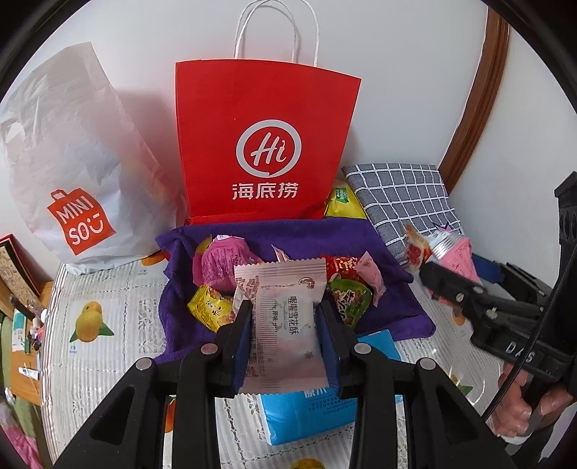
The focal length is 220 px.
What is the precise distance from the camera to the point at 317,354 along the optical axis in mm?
97

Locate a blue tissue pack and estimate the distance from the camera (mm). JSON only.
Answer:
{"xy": [310, 411], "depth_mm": 153}

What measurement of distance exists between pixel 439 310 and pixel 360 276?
18.4 centimetres

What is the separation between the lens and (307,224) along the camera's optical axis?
0.358 meters

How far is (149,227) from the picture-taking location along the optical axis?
26.5 cm

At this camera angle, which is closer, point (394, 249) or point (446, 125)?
point (394, 249)

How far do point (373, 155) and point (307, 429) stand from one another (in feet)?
1.663

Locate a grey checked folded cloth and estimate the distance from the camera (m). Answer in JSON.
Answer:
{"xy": [404, 198], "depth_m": 0.431}

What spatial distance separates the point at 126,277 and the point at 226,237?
0.173 metres

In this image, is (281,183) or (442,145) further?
(442,145)

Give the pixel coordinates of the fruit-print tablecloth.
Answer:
(94, 324)

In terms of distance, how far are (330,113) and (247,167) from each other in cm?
12.9

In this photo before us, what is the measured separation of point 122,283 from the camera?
0.262 m

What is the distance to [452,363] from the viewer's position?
0.793 feet

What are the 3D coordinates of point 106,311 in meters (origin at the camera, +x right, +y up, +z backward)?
(-0.249, -0.085, -0.228)

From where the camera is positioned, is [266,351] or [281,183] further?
[281,183]

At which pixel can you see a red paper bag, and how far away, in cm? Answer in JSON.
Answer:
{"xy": [263, 144], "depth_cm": 25.0}

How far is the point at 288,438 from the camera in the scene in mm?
137

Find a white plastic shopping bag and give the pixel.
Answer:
(72,161)

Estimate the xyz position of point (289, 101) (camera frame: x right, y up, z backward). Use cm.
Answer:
(0.7, 17.2, -21.5)

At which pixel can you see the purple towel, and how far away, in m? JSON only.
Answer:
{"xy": [382, 249], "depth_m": 0.349}

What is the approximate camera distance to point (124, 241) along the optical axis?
0.244 metres

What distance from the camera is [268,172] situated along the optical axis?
0.283m
